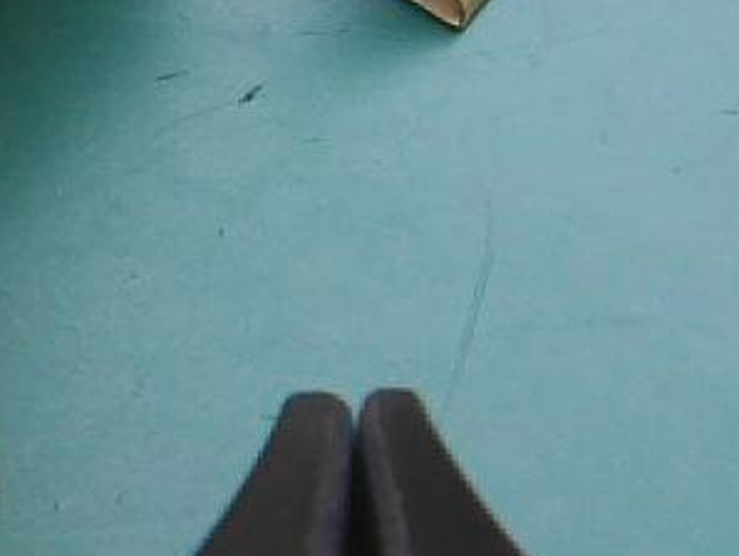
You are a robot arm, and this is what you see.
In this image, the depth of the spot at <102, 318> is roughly 9.4 inches.
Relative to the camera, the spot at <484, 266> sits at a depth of 9.8 inches.
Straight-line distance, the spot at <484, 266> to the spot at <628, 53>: 2.4 inches.
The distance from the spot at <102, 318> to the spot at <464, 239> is 2.9 inches.
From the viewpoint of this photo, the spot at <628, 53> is 10.5 inches away.
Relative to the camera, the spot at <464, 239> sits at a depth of 9.9 inches.
